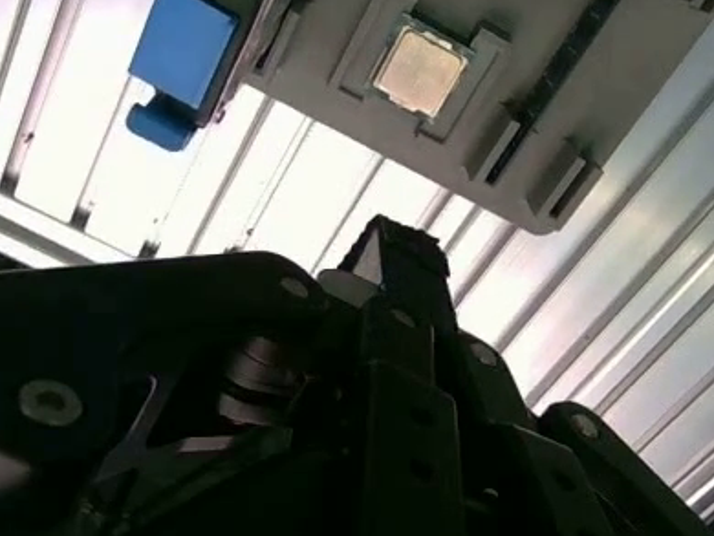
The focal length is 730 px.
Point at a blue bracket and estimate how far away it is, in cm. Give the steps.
Location: (187, 37)
Edge pixels: (135, 50), (212, 81)
Apparent span = sqrt((212 - 135)**2 + (81 - 50)**2) = 83 px
Actual span ~ 2.1 cm
Depth = focal length * actual span / apparent span = 730 * 2.1 / 83 = 18.5 cm
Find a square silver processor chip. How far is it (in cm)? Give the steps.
Location: (418, 74)
Edge pixels: (399, 104), (438, 36)
Apparent span = sqrt((438 - 399)**2 + (104 - 36)**2) = 78 px
Actual span ~ 3.4 cm
Depth = focal length * actual span / apparent span = 730 * 3.4 / 78 = 31.8 cm
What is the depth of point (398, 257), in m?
0.158
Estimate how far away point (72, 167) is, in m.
0.376
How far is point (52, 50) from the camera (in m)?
0.346
